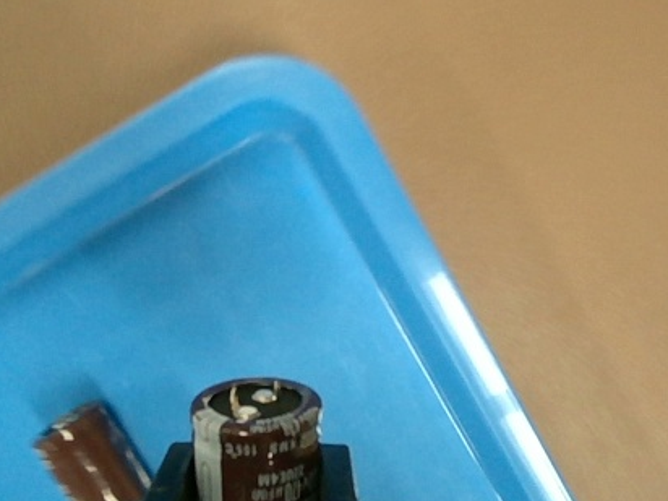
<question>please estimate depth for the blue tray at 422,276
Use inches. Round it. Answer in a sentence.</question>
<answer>The photo places the blue tray at 422,276 at a depth of 9 inches.</answer>
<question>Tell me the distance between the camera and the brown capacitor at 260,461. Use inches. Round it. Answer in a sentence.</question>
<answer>The brown capacitor at 260,461 is at a depth of 5 inches.</answer>
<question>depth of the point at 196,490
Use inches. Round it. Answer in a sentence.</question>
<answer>Measured from the camera, the point at 196,490 is 6 inches away.</answer>
